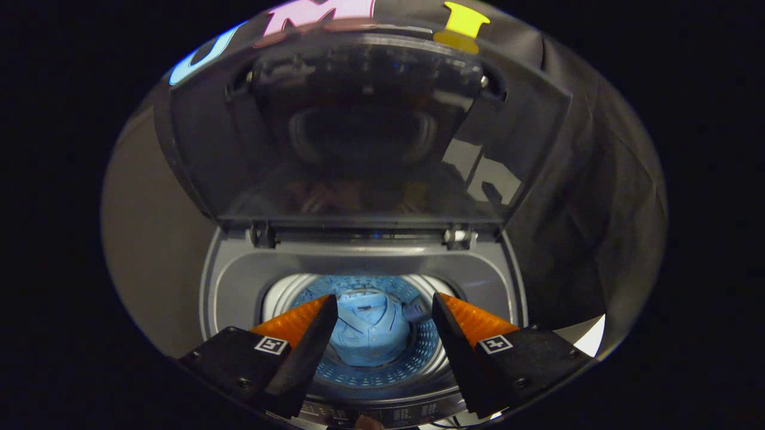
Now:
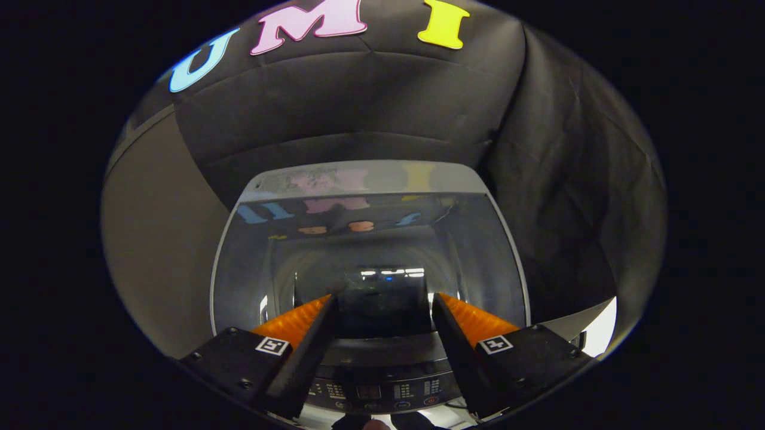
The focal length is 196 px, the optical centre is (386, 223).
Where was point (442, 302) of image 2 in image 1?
on the gripper
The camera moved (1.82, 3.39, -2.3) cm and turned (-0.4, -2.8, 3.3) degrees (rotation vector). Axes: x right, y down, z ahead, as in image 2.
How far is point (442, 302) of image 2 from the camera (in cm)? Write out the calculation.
Same point in image 1: it moves with the camera, so can't triangulate
Depth ≈ 13.6 cm
